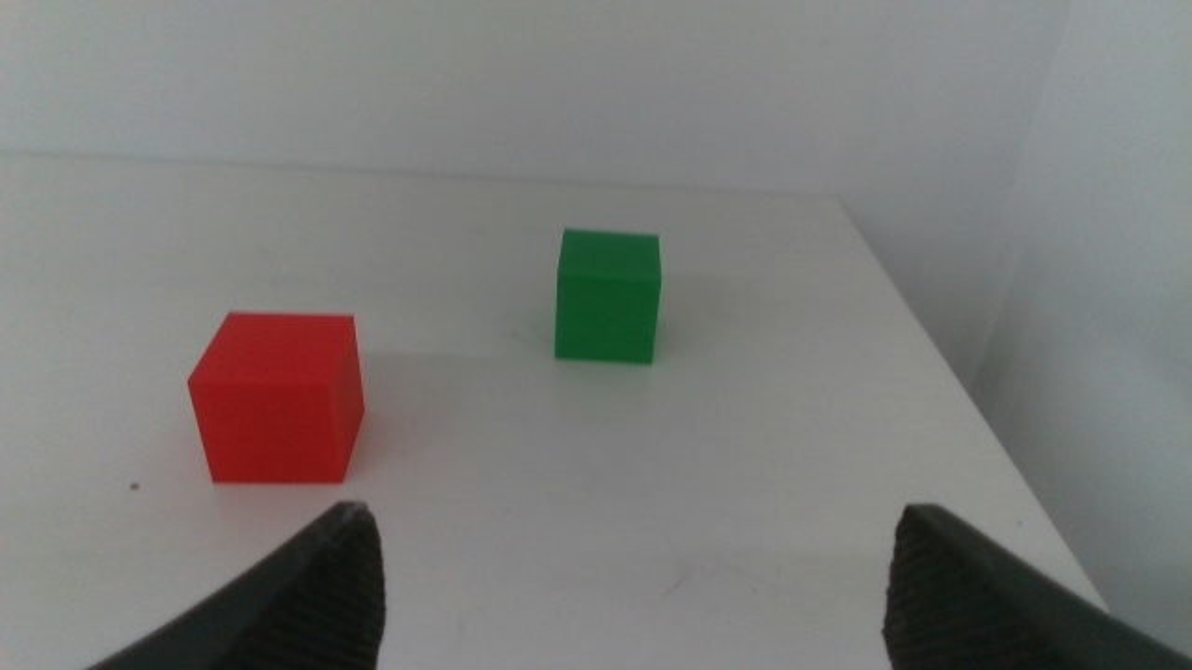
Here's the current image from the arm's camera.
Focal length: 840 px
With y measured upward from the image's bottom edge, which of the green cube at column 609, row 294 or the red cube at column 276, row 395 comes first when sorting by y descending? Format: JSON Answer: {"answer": "the green cube"}
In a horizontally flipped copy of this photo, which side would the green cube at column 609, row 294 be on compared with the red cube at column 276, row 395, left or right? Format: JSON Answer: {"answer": "left"}
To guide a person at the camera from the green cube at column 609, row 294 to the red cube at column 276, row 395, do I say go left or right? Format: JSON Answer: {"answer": "left"}
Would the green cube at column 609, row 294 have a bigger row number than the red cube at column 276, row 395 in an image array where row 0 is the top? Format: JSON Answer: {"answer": "no"}
